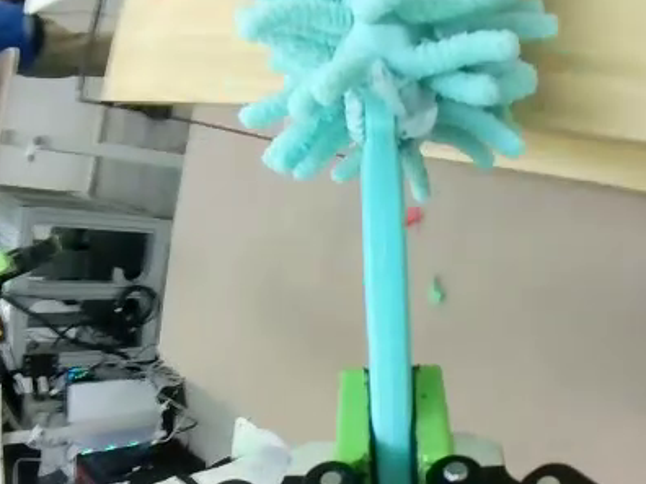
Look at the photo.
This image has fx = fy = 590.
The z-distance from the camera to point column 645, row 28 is 16.0 cm.
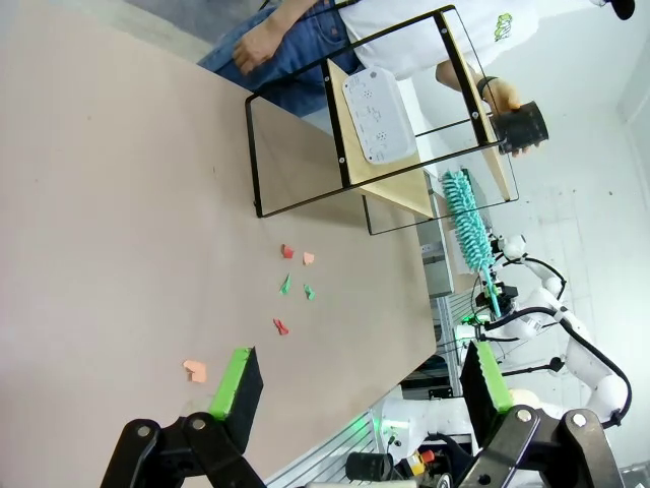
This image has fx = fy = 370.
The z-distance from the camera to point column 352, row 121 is 50.4 cm.
